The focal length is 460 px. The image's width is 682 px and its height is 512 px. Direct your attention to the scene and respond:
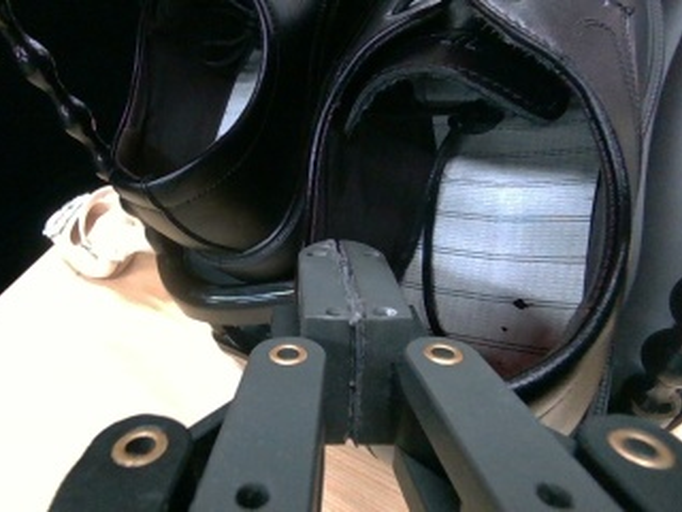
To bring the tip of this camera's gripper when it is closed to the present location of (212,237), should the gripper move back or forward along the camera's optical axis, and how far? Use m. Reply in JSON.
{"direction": "forward", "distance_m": 0.087}

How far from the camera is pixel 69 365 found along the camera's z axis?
0.375m

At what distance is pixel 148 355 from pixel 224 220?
224 mm

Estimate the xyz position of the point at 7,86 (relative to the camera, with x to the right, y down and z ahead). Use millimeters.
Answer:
(-625, -318, 810)

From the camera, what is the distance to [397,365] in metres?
0.080

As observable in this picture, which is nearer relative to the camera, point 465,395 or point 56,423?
point 465,395

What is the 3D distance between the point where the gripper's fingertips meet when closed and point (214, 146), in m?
0.091

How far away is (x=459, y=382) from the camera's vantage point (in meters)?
0.068

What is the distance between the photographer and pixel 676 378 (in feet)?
0.461

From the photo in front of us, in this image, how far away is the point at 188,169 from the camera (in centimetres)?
17.1

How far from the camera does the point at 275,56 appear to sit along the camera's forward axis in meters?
0.177

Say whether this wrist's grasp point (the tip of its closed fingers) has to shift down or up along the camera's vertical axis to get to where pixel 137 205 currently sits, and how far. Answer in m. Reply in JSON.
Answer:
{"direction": "up", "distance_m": 0.027}

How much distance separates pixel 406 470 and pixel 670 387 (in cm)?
11.4

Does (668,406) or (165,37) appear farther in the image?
(165,37)

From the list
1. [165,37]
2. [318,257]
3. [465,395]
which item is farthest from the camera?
[165,37]

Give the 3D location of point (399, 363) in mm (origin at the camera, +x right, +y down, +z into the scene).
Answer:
(10, 18, 78)

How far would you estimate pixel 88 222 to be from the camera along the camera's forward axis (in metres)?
0.414

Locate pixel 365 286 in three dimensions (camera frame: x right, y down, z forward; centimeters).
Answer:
(0.5, 0.6, 9.4)

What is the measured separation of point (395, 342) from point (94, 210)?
421mm

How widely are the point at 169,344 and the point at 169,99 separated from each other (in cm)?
21.6

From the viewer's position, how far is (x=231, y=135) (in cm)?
17.5

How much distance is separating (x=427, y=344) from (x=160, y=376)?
32.2cm

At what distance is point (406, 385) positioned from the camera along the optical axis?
74mm

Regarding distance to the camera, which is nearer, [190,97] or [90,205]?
[190,97]

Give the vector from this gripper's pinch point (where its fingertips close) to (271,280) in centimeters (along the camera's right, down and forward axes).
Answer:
(-3.4, 0.6, 12.4)

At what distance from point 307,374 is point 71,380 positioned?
379mm

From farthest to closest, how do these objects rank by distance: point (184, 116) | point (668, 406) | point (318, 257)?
point (184, 116)
point (668, 406)
point (318, 257)
